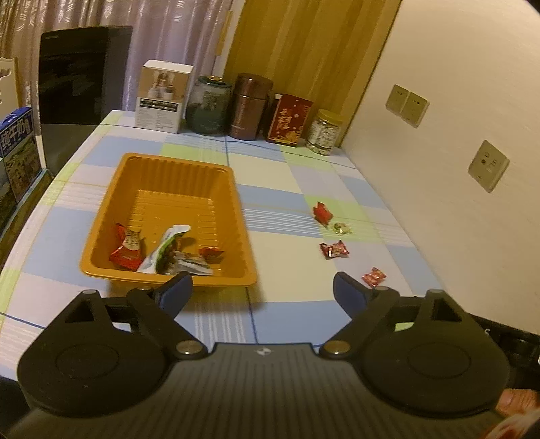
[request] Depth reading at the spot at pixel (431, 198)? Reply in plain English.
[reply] Along the camera's viewing axis, the spot at pixel (431, 198) is 547mm out.
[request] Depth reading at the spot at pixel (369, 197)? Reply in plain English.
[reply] Along the camera's viewing axis, the spot at pixel (369, 197) is 711mm out.
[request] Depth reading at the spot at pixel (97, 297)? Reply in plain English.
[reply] Along the camera's viewing axis, the spot at pixel (97, 297) is 78mm out.
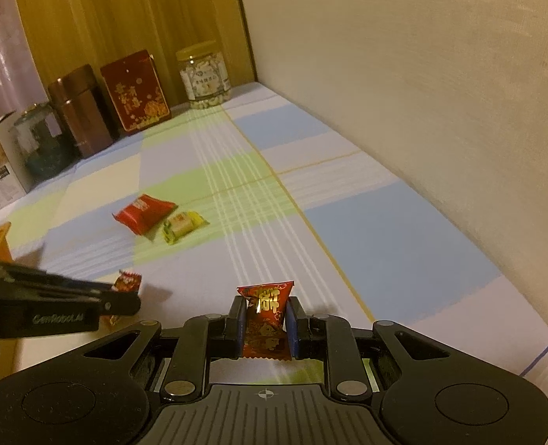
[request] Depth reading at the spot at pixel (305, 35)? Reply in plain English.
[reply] Along the camera's viewing axis, the spot at pixel (305, 35) is 374mm out.
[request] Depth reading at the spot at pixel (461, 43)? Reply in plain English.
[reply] Along the camera's viewing axis, the spot at pixel (461, 43) is 156mm out.
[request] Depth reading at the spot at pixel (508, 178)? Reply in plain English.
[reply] Along the camera's viewing axis, the spot at pixel (508, 178) is 165mm out.
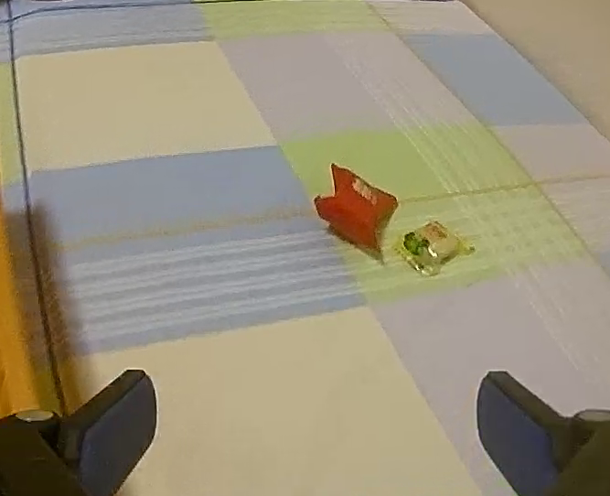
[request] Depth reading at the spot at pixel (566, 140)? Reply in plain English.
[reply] Along the camera's viewing axis, the spot at pixel (566, 140) is 542mm out.
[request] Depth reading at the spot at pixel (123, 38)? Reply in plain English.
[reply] Along the camera's viewing axis, the spot at pixel (123, 38) is 543mm out.
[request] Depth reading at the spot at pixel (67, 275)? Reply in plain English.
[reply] Along the camera's viewing axis, the spot at pixel (67, 275) is 364mm out.
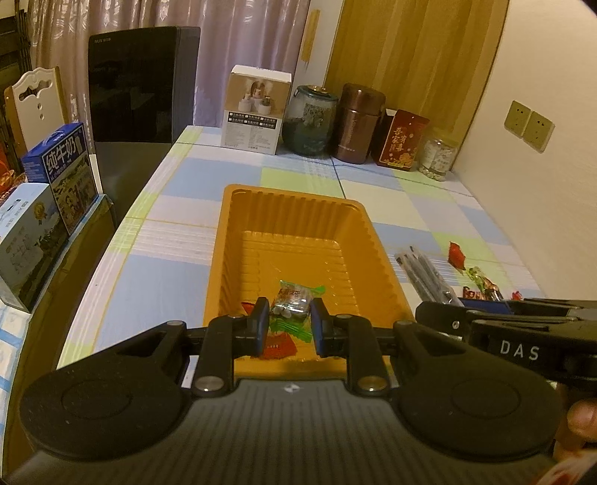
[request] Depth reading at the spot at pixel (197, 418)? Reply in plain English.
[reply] Along the camera's viewing axis, the spot at pixel (197, 418) is 47mm out.
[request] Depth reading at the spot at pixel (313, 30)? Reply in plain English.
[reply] Along the camera's viewing axis, the spot at pixel (313, 30) is 821mm out.
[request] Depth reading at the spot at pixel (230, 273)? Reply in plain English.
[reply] Along the camera's viewing axis, the spot at pixel (230, 273) is 308mm out.
